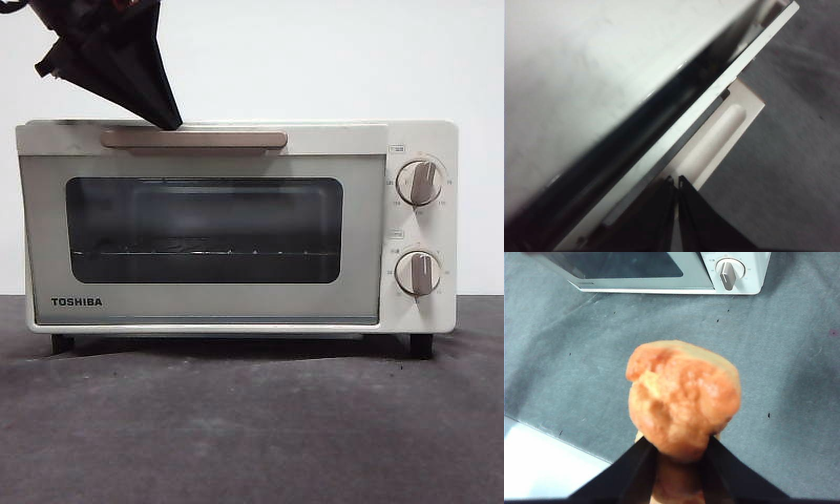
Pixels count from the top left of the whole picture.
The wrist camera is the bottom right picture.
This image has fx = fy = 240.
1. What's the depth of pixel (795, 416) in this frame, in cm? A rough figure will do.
Estimated at 29 cm.
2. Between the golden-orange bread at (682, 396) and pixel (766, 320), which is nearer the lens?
The golden-orange bread at (682, 396) sits closer.
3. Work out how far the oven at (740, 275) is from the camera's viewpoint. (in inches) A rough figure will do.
The camera is 12 in from the oven at (740, 275).
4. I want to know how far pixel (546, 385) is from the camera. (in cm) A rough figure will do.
The depth is 48 cm.
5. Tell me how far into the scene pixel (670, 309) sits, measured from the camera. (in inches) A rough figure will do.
16 in or so.
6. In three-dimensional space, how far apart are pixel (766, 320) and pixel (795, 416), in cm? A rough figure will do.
~14 cm
